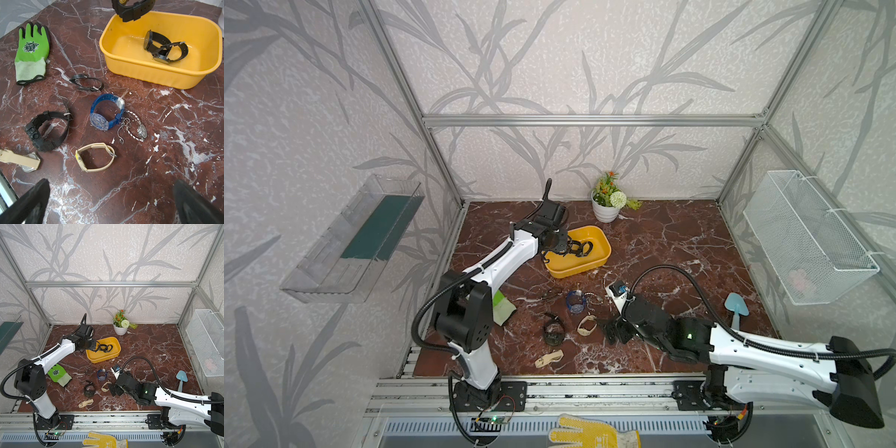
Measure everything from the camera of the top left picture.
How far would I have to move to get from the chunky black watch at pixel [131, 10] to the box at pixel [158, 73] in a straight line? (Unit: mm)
117 mm
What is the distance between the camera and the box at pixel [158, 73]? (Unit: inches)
10.3 in
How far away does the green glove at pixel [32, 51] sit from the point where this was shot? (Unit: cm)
37.0 cm
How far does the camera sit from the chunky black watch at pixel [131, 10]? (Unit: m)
0.211 m
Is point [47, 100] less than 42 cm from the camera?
yep
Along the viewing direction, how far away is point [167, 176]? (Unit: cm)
22.1 cm
